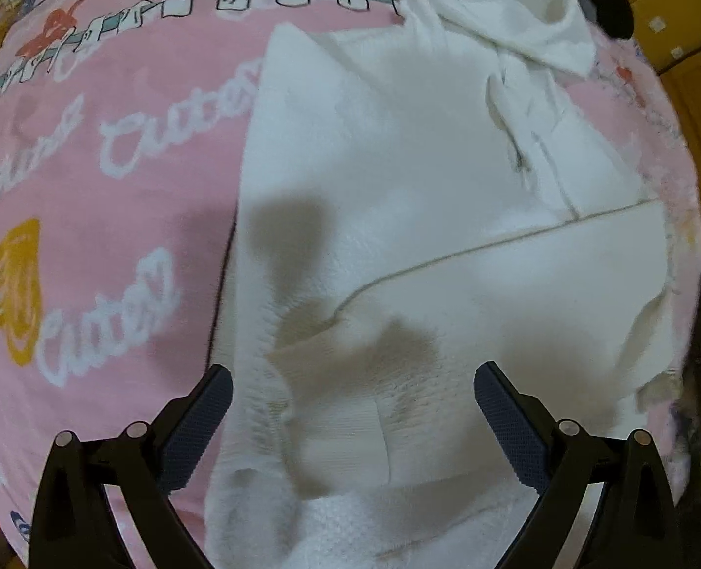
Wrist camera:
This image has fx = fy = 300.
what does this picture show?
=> a white piece of clothing spread out on a pink printed fabric, with the two dark fingers of a gripper reaching in from the bottom.
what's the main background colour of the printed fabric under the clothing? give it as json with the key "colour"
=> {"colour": "pink"}
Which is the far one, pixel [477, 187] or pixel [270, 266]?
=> pixel [477, 187]
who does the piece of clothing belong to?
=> can't tell from the photo
